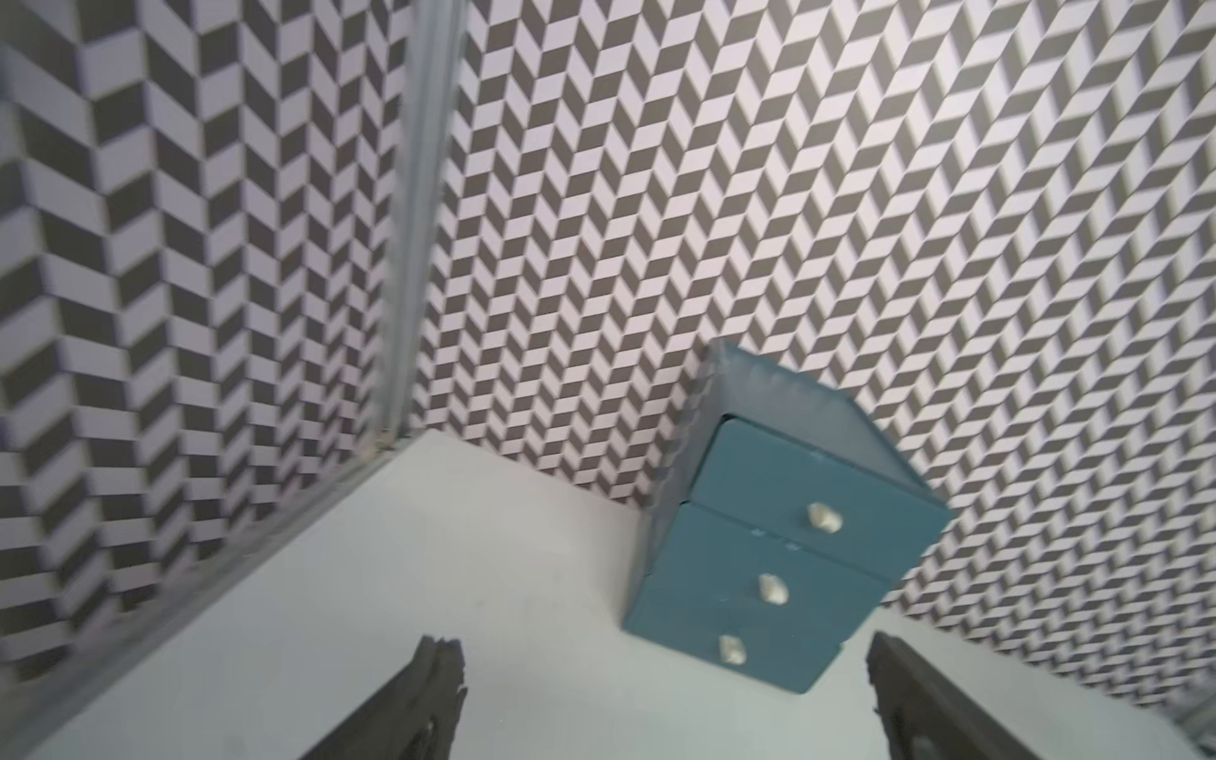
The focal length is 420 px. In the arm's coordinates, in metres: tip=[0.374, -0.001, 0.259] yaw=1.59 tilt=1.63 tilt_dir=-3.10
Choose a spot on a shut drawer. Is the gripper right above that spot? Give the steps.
Shut drawer: pixel (777, 565)
Going straight down, the gripper lands: below the picture
Gap right in the picture ≈ 0.167 m
Gap up in the picture ≈ 0.199 m
Picture right, in the arm's axes = (cos(yaw), sin(yaw)) = (cos(1.59), sin(1.59)) = (-0.019, 1.000)
Picture up, in the arm's axes = (-sin(yaw), cos(yaw)) = (-1.000, -0.019)
Move = gap right · picture right + gap up · picture up = 0.167 · (-0.019, 1.000) + 0.199 · (-1.000, -0.019) = (-0.202, 0.163) m
Goal = tip + move = (0.374, -0.001) + (-0.202, 0.163) = (0.172, 0.162) m
Length of the move = √((-0.202)² + 0.163²) = 0.260 m
Lined up (within 0.02 m)? 0.260 ≥ 0.02, so no
